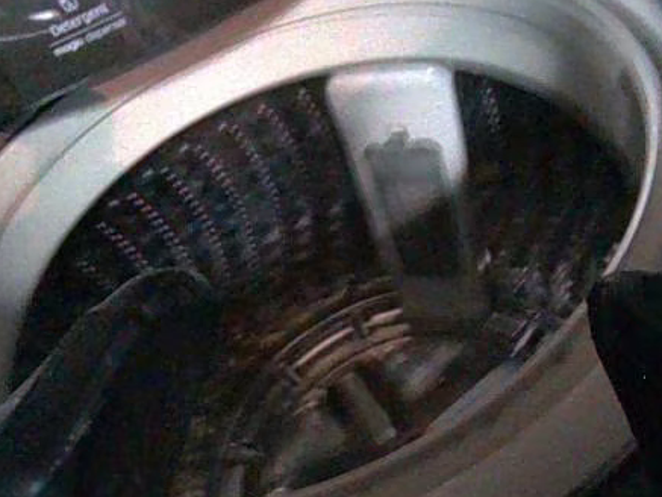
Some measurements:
Prompt: i need the depth for pixel (227,173)
Roughly is fine.
Response: Approx. 544 mm.

Prompt: Roughly how much farther back than pixel (462,484) is pixel (52,12)? Roughly is fine.
Response: Approx. 154 mm.

Prompt: Pixel (20,84) is it farther from camera than pixel (388,96)? True or false?
Response: False.

Prompt: Checking: how far is pixel (527,468) from my camera right now? Roughly is fine.
Response: Approx. 173 mm.

Prompt: I need to know if pixel (435,59) is closer than 600 mm to the camera. True or false?
Response: True.

Prompt: Straight-line distance, pixel (527,468) to pixel (388,96)? Roughly is fine.
Response: Approx. 346 mm.

Prompt: Based on this photo, what's the distance between pixel (227,173) and pixel (435,59)? Roughly is fine.
Response: Approx. 214 mm.

